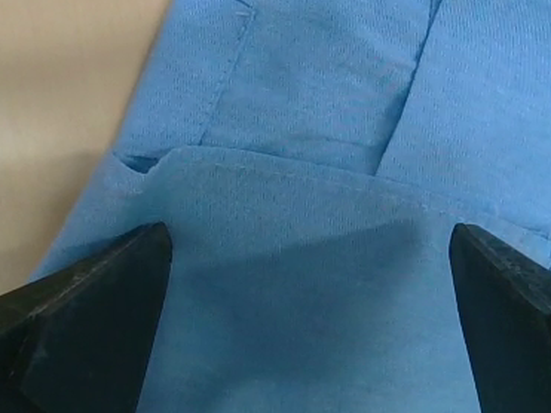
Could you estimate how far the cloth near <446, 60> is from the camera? approximately 156 millimetres
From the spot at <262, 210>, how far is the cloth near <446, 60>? approximately 66 millimetres
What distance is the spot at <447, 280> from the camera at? approximately 163 millimetres
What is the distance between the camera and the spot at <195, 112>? approximately 145 millimetres
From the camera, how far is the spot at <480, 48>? approximately 157 millimetres
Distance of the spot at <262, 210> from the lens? approximately 148 millimetres
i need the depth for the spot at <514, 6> approximately 157 millimetres
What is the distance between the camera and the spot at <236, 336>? approximately 155 millimetres
